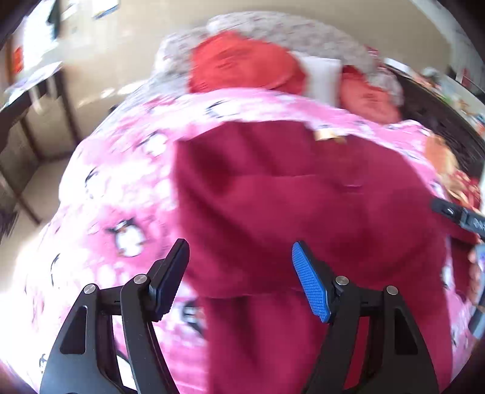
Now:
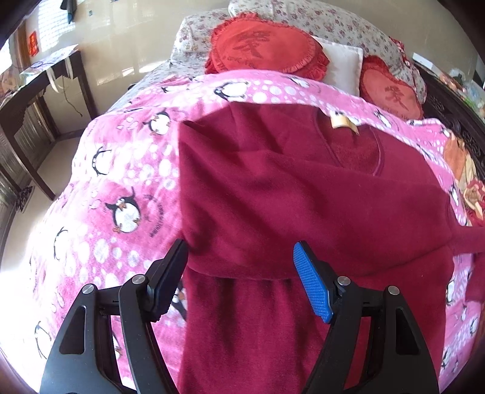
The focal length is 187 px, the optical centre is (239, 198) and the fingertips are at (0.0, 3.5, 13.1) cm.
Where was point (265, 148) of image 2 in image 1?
[258, 165]
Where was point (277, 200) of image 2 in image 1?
[273, 214]
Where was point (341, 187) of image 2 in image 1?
[332, 196]
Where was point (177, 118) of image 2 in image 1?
[171, 138]
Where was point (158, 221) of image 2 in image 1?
[164, 242]
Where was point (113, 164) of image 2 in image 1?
[107, 187]
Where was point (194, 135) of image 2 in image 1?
[193, 155]
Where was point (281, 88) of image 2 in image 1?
[268, 106]
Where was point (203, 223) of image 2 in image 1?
[209, 241]
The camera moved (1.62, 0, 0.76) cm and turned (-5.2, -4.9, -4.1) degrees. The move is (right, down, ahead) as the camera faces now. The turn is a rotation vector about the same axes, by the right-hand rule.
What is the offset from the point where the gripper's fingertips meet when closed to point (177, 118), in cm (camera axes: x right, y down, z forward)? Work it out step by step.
In image 1: (171, 138)
Lens distortion: large, but it has little effect on this depth
Corrected for the turn = (171, 138) rotated by (5.2, 4.9, 4.1) degrees = (192, 116)
Disparity in x = 192 - 177 = 15 px
Pixels from centre = 192 - 239 = -47 px
Depth = (focal length * move right - pixels from centre * move ahead) / disparity = (187 * 1.62 - (-47) * 0.76) / 15 = (302.94 - (-35.72)) / 15 = 338.66 / 15 = 22.6 cm
Right of the camera ~ -8.5 cm
Down from the camera ~ -10.8 cm
Offset = (right, down, depth) - fingertips = (-8.5, -10.8, 22.6) - (0.0, 3.5, 13.1) = (-8.5, -14.3, 9.5) cm
Would closing now pinch that exact spot? no
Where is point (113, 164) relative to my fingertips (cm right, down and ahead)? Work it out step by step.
In image 1: (107, 187)
Lens distortion: large, but it has little effect on this depth
Corrected for the turn = (107, 187) rotated by (5.2, 4.9, 4.1) degrees = (130, 162)
Disparity in x = 130 - 113 = 17 px
Pixels from centre = 130 - 239 = -109 px
Depth = (focal length * move right - pixels from centre * move ahead) / disparity = (187 * 1.62 - (-109) * 0.76) / 17 = (302.94 - (-82.84)) / 17 = 385.78 / 17 = 22.7 cm
Right of the camera ~ -18.7 cm
Down from the camera ~ -5.0 cm
Offset = (right, down, depth) - fingertips = (-18.7, -5.0, 22.7) - (0.0, 3.5, 13.1) = (-18.7, -8.5, 9.6) cm
Would closing now pinch that exact spot? no
